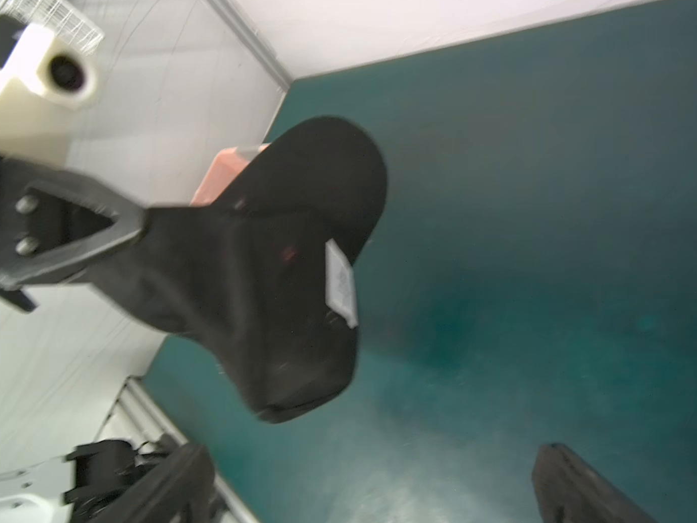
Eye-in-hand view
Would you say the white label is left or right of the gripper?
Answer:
left
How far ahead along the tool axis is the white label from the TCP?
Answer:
approximately 6.1 inches
